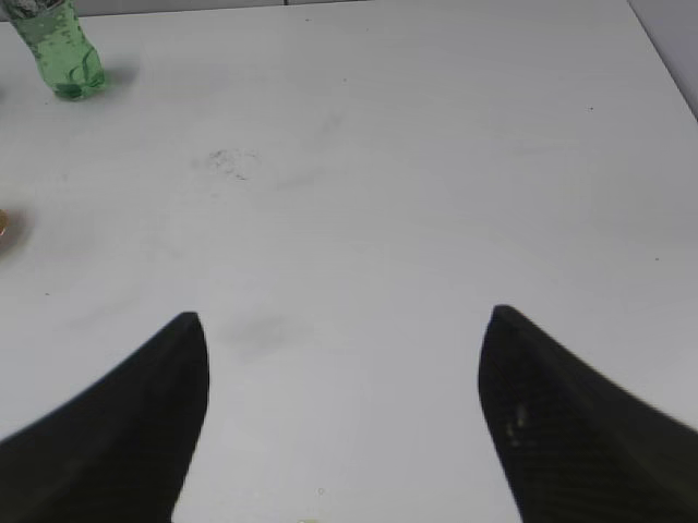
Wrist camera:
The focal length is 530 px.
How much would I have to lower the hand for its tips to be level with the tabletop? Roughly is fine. 22 cm
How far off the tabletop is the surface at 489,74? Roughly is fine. 0 cm
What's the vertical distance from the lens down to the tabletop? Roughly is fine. 33 cm
